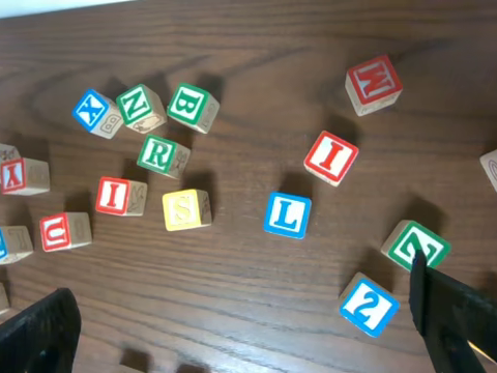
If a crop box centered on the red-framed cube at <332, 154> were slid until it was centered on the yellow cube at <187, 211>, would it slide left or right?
left

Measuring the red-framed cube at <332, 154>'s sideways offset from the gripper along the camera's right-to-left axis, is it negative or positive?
negative

